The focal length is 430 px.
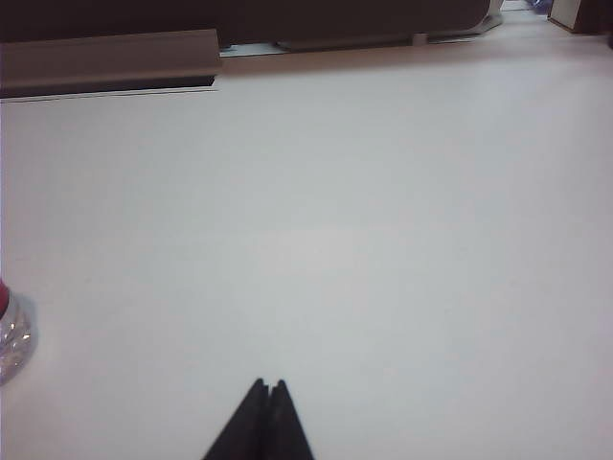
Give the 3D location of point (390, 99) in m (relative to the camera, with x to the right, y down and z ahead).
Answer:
(0.098, -0.162, 0.547)

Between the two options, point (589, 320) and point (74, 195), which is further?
point (74, 195)

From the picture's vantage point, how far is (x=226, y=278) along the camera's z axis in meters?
0.30

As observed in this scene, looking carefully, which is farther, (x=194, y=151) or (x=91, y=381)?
(x=194, y=151)

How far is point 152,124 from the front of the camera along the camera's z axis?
20.65 inches

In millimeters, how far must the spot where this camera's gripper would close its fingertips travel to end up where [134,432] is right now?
160

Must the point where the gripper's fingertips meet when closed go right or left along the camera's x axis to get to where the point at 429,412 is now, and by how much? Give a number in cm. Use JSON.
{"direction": "right", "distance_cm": 6.8}

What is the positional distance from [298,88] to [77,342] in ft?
1.43

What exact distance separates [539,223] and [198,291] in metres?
0.26

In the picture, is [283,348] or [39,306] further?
[39,306]

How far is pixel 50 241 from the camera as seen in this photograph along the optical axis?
0.35 m

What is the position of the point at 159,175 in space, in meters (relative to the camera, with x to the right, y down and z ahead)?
(-0.148, -0.051, 0.424)

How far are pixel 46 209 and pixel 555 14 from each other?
0.88 metres

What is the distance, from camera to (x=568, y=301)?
0.887 ft

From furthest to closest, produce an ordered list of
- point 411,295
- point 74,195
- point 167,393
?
point 74,195 > point 411,295 > point 167,393

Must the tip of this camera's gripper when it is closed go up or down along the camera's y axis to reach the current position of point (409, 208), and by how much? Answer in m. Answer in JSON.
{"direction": "up", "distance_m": 0.054}

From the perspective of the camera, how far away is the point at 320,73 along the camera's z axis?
63.9cm

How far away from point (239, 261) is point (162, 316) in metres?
0.07

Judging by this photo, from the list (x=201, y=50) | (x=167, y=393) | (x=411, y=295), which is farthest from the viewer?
(x=201, y=50)

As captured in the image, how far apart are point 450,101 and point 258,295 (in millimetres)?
374

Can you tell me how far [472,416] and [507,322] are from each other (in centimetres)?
6.8

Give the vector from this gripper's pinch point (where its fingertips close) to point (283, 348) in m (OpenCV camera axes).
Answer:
(-0.008, 0.033, 0.158)

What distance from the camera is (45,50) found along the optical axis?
2.216 feet

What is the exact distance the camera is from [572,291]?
277 millimetres

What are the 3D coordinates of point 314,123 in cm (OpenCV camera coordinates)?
(0.3, -12.2, 50.4)

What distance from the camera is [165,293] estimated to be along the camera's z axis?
0.29 m

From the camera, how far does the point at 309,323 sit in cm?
26.7
